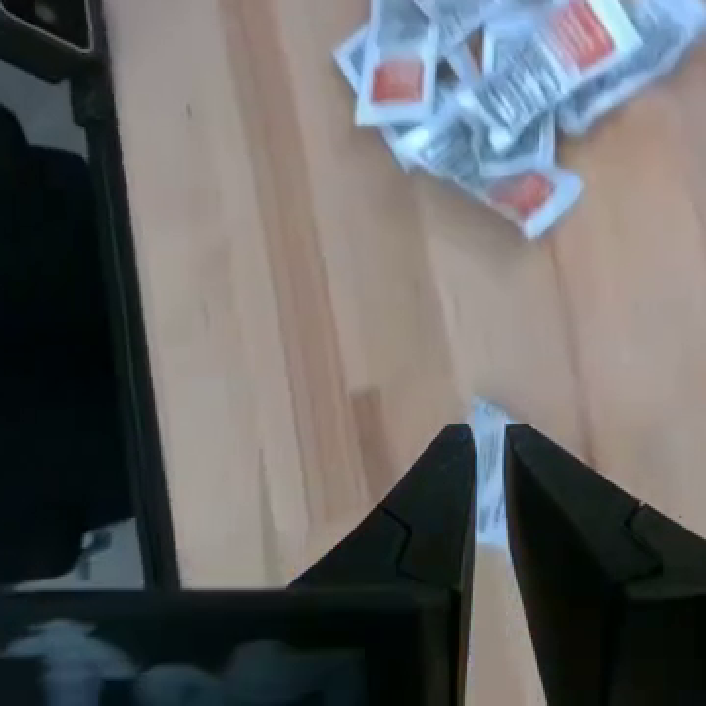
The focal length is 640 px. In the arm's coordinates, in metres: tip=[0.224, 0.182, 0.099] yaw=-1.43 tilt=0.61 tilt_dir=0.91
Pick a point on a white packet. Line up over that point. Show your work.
White packet: pixel (585, 40)
Going straight down, the gripper lands at: (619, 425)
Gap right in the image ~ -0.007 m
Gap up in the image ~ 0.125 m
Image right, in the arm's axes = (cos(yaw), sin(yaw)) = (cos(-1.43), sin(-1.43)) = (0.140, -0.990)
Image up, in the arm's axes = (-sin(yaw), cos(yaw)) = (0.990, 0.140)
Move = gap right * image right + gap up * image up = -0.007 * (0.140, -0.990) + 0.125 * (0.990, 0.140) = (0.123, 0.024) m
Goal = tip + move = (0.224, 0.182) + (0.123, 0.024) = (0.347, 0.206) m
Distance to move = sqrt(0.123**2 + 0.024**2) = 0.125 m
Lined up before moving (within 0.02 m)? 0.125 >= 0.02, so no
